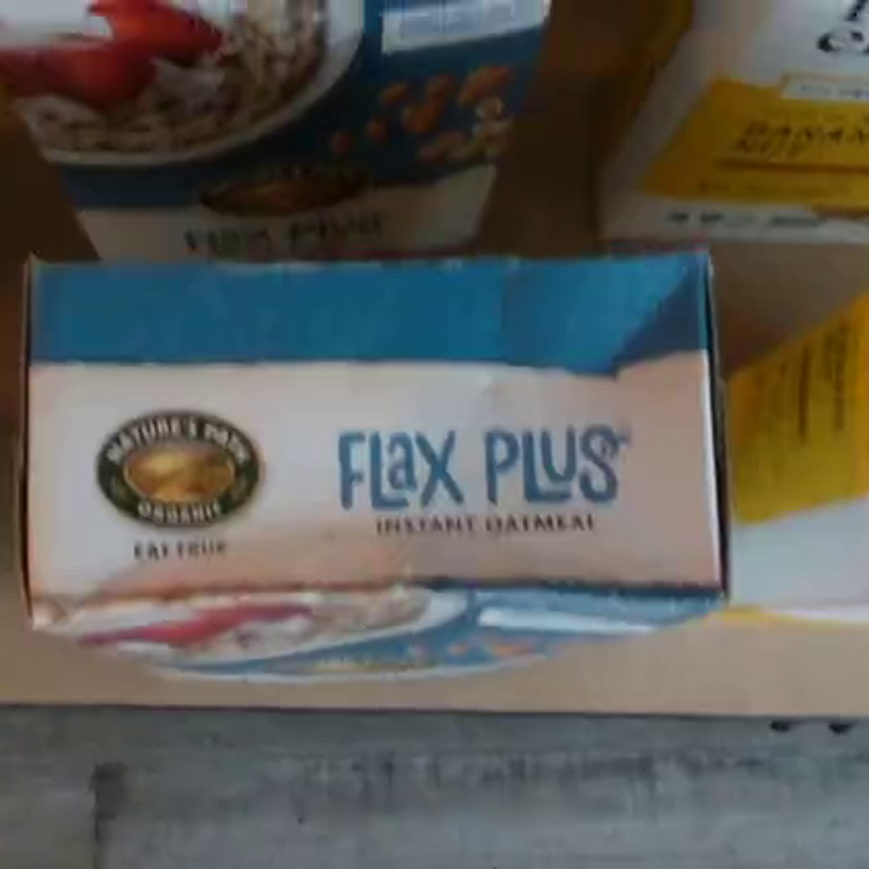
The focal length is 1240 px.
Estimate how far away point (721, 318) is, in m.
0.427
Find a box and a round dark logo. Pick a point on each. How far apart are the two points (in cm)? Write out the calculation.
Box: pixel (419, 468), depth ≈ 22.4 cm
Round dark logo: pixel (171, 468), depth ≈ 22.2 cm
Offset across the image ≈ 4.5 cm
Depth offset = 22.4 − 22.2 = 0.2 cm
Total distance = √(offset across the image² + depth offset²) = √(4.5² + 0.2²) = 4.5 cm
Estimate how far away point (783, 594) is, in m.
0.274
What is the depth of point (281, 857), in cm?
48.3
